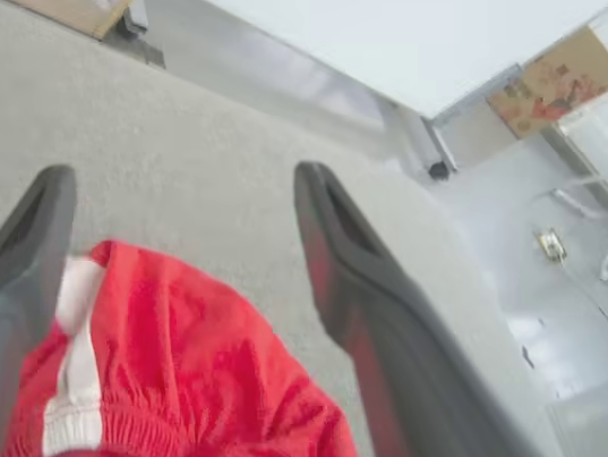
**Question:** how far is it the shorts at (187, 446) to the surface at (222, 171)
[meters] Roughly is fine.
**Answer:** ~0.23 meters.

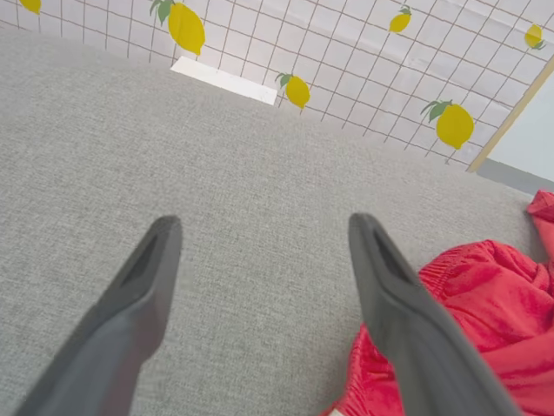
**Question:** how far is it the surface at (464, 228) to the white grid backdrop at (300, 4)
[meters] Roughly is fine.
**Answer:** ~0.62 meters.

